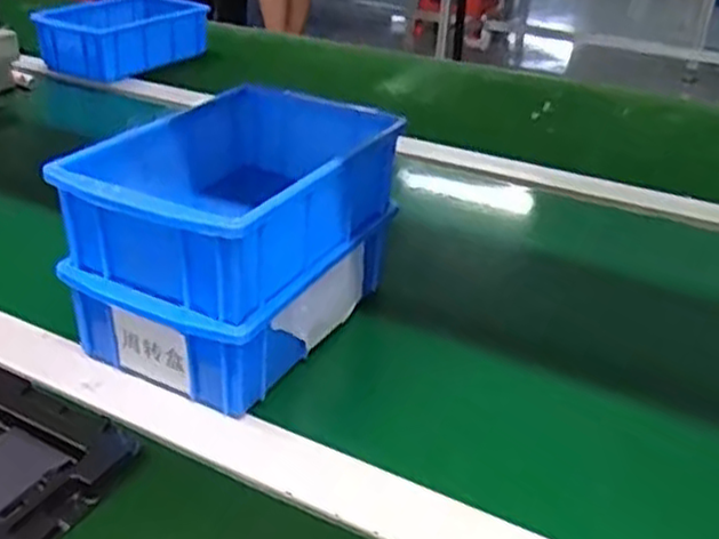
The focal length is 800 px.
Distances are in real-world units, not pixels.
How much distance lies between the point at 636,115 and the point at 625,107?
0.02 meters

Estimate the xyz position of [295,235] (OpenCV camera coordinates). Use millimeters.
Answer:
(-36, -19, 447)

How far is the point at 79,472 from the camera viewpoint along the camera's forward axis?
39.9 cm

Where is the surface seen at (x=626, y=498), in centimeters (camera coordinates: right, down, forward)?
(16.5, 14.1, 50.5)

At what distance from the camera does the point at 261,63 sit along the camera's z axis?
3.654 ft

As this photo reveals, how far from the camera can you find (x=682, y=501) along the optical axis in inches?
19.53

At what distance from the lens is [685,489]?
500mm

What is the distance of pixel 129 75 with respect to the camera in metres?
1.00

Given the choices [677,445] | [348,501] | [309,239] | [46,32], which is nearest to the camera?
[348,501]

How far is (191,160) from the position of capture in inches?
21.59

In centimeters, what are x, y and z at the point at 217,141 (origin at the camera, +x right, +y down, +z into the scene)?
(-10.1, -9.2, 56.5)

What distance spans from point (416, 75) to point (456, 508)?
29.26 inches

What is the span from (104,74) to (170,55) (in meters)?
0.11

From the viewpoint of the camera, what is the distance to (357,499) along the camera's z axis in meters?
0.41

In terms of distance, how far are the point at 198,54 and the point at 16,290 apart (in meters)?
0.41

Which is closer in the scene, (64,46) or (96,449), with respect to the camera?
(96,449)

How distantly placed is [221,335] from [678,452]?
29.9 cm

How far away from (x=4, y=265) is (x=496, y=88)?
0.68 meters

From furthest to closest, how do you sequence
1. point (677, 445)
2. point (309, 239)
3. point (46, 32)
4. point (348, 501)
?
point (46, 32) > point (677, 445) > point (309, 239) > point (348, 501)

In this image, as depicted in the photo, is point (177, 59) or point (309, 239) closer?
point (309, 239)

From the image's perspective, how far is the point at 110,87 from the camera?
0.98 metres

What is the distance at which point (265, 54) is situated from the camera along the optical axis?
3.644ft
